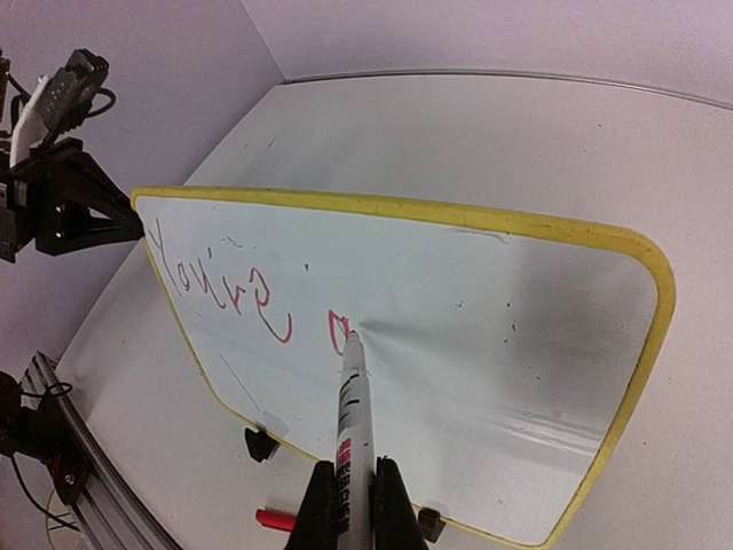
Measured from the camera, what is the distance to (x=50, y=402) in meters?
0.441

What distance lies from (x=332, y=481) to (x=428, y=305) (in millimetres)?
74

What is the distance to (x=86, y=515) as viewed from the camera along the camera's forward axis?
0.326m

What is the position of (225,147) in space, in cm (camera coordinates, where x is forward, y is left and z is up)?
(68.1, 25.0, 24.0)

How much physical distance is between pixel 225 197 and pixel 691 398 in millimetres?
338

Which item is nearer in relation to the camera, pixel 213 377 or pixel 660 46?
pixel 213 377

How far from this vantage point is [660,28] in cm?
33.5

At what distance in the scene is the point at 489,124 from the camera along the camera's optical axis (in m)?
0.455

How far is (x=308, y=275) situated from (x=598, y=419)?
131 mm

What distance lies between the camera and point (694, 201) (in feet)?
0.956

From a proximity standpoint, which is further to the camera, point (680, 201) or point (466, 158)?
point (466, 158)

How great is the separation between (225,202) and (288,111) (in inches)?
21.94

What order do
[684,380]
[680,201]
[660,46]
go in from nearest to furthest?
[684,380], [680,201], [660,46]

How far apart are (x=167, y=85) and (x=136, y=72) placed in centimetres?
6.6

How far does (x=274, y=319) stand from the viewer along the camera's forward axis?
0.205 m

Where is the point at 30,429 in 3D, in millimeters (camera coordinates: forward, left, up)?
(349, 412, -192)

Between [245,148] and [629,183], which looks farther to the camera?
[245,148]

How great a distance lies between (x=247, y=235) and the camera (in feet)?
0.597

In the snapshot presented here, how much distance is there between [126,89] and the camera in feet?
1.759

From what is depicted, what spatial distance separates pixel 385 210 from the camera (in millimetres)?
130

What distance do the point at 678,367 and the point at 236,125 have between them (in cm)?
78.7

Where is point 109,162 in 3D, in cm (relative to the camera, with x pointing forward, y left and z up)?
(55.0, 41.7, 19.0)

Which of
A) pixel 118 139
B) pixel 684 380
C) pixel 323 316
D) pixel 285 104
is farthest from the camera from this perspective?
pixel 285 104
